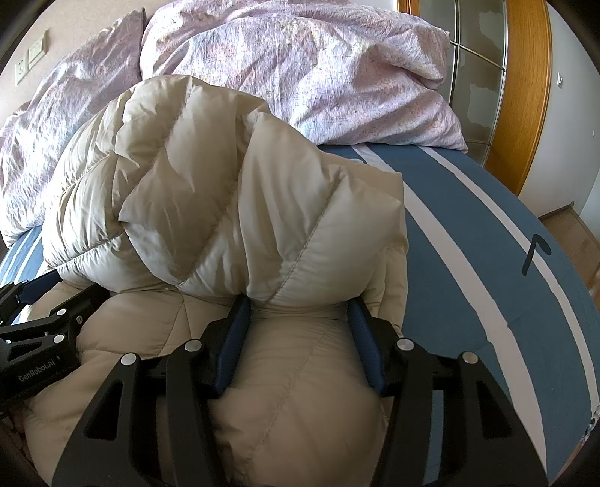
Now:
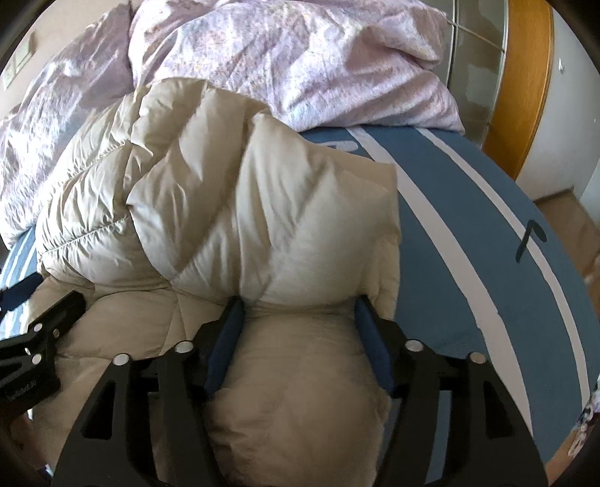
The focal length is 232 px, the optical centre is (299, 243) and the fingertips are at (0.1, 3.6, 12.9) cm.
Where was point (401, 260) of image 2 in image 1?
[408, 269]
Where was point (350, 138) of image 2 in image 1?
[356, 155]
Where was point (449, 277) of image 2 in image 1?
[456, 288]
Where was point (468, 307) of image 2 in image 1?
[477, 319]
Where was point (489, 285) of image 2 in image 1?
[497, 297]
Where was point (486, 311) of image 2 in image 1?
[495, 323]
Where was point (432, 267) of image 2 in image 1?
[439, 278]
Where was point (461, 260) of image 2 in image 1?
[467, 271]
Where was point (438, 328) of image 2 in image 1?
[447, 337]
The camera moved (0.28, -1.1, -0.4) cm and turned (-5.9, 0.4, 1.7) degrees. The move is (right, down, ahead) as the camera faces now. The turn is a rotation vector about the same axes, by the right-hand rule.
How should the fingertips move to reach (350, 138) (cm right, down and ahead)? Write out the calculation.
Same point in image 1: (356, 155)
Lens distortion: too large to triangulate
Depth by eye ≈ 29.7 cm
Right of the camera ≈ 7.2 cm
Down from the camera ≈ -14.9 cm
Offset = (right, down, depth) - fingertips = (7.2, -14.9, 29.7) - (0.1, 3.6, 12.9) = (7.1, -18.5, 16.8) cm
Between the fingers? no
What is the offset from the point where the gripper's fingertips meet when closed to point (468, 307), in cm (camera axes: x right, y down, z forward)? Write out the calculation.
Same point in image 1: (477, 319)
Lens distortion: too large to triangulate
Depth by eye ≈ 14.1 cm
Right of the camera ≈ 13.2 cm
Down from the camera ≈ 5.0 cm
Offset = (right, down, depth) - fingertips = (13.2, 5.0, 14.1) - (0.1, 3.6, 12.9) = (13.1, 1.4, 1.2) cm
Between the fingers? no
